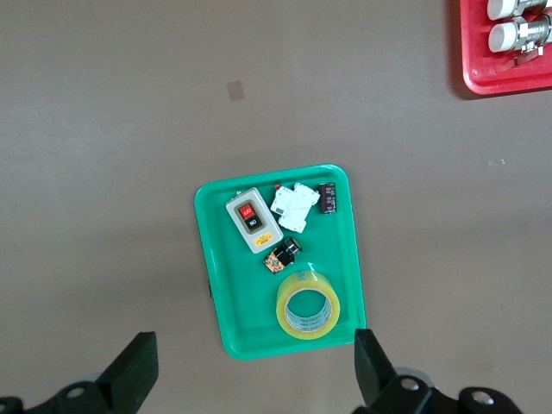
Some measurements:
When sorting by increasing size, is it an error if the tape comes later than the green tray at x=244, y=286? Yes
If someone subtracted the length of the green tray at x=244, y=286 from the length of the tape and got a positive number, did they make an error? Yes
